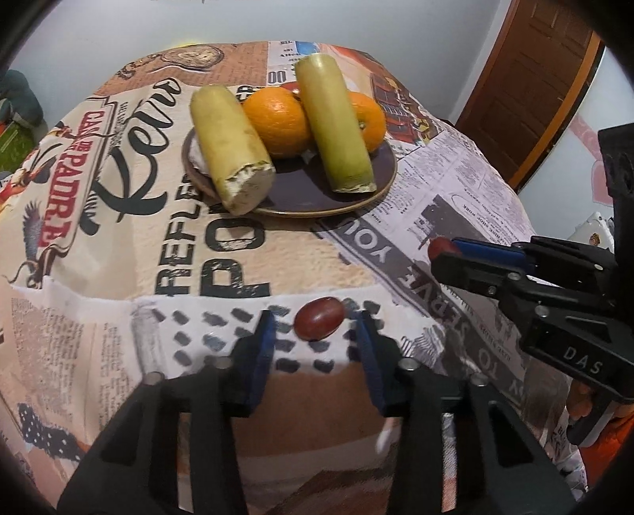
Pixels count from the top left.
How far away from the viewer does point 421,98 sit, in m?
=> 1.493 metres
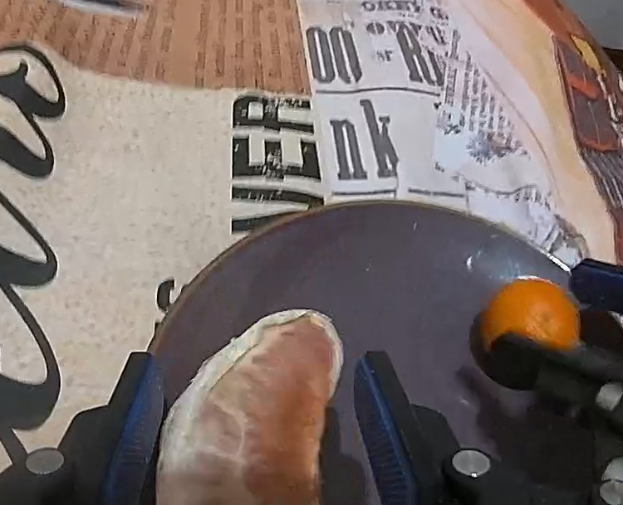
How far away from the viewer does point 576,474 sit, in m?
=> 0.161 metres
